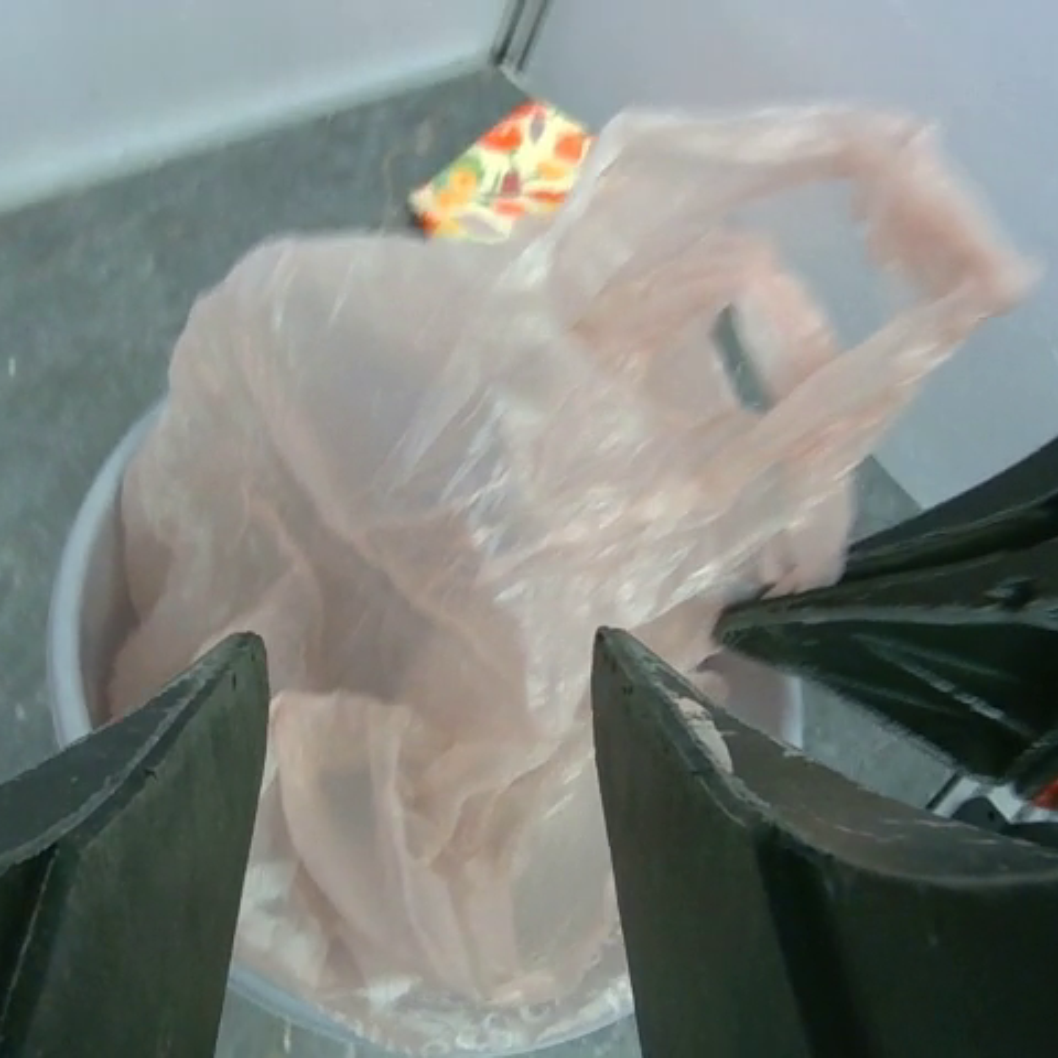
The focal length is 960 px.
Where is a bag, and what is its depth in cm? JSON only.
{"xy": [459, 468], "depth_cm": 21.6}
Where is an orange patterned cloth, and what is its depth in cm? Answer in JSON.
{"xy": [510, 175], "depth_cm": 78.6}
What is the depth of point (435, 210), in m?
0.737
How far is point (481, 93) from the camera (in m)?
0.858
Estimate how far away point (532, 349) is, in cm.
21.1
